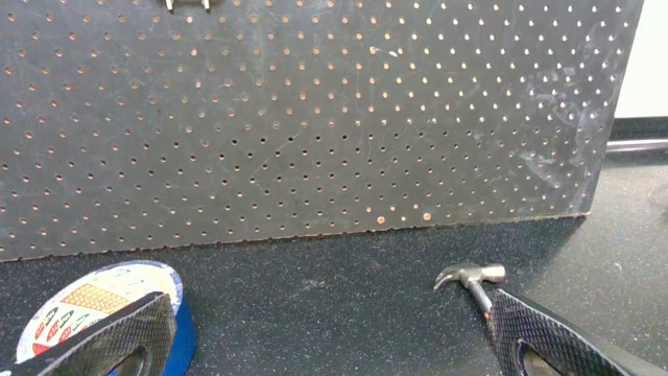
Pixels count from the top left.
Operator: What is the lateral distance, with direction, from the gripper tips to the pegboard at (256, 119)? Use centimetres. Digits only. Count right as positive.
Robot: -7.3
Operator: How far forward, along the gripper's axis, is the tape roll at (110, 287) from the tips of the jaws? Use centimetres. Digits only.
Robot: 10.4
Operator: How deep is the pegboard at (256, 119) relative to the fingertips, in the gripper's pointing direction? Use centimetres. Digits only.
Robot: 22.6
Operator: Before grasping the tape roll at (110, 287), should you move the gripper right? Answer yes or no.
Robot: No.
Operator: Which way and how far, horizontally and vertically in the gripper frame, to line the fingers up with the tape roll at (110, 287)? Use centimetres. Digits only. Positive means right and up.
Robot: [-16.0, -10.1]
